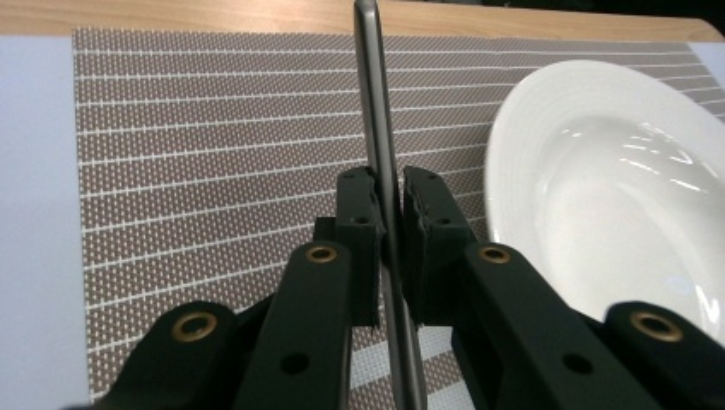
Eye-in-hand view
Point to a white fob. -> Not found.
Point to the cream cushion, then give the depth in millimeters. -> No cream cushion in view.
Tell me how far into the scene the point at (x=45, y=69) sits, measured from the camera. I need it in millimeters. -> 143 mm.
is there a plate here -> Yes.
